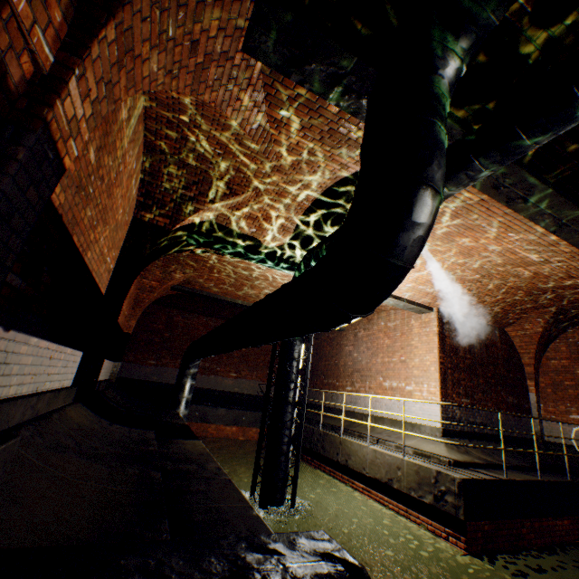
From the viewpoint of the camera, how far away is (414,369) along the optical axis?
32.6 ft

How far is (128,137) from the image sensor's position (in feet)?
13.0

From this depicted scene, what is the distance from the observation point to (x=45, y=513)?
1.75 metres

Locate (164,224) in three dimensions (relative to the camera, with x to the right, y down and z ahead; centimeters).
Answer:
(-264, -136, 611)

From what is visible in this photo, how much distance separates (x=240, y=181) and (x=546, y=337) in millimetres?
12113

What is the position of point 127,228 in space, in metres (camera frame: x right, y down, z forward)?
(-3.16, -1.19, 5.62)

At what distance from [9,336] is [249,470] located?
13.5 meters

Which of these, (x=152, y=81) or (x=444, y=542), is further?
(x=444, y=542)

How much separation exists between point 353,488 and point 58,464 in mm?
7836

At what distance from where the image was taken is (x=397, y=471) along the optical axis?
6824 mm

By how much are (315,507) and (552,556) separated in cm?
585

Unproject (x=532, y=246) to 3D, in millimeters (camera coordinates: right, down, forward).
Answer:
(5051, -894, 6020)

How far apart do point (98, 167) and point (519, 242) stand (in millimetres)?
7381

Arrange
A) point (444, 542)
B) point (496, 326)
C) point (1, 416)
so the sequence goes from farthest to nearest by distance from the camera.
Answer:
point (496, 326) > point (444, 542) > point (1, 416)

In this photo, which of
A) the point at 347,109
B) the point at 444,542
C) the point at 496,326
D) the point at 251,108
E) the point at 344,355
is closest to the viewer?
the point at 347,109

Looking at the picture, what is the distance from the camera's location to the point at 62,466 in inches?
96.5

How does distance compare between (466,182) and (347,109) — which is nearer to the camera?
(347,109)

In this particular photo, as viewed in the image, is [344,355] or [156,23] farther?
[344,355]

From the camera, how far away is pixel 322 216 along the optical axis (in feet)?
20.8

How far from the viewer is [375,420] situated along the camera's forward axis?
10.8m

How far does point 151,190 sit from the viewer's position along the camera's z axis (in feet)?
18.7

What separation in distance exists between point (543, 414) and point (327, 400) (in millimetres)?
8232

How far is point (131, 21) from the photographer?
1.94 meters
